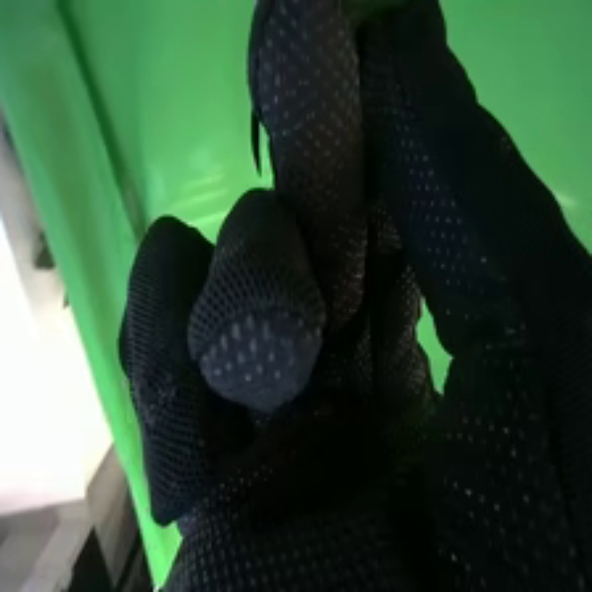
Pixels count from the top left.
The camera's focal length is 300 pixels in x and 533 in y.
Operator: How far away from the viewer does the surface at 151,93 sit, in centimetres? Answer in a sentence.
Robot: The surface at 151,93 appears at a camera distance of 73.9 centimetres.
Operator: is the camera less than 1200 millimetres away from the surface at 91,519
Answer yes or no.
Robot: no
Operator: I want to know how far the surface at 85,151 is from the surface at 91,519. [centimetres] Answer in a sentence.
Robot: The distance from the surface at 85,151 to the surface at 91,519 is 293.7 centimetres.
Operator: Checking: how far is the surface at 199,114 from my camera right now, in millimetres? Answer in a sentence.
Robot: The surface at 199,114 lies at roughly 738 millimetres from the camera.
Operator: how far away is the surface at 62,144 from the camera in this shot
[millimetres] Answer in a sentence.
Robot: From the viewpoint of this photo, the surface at 62,144 is 768 millimetres away.
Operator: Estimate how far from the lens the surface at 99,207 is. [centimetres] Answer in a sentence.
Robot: In camera coordinates, the surface at 99,207 has a depth of 80.5 centimetres.
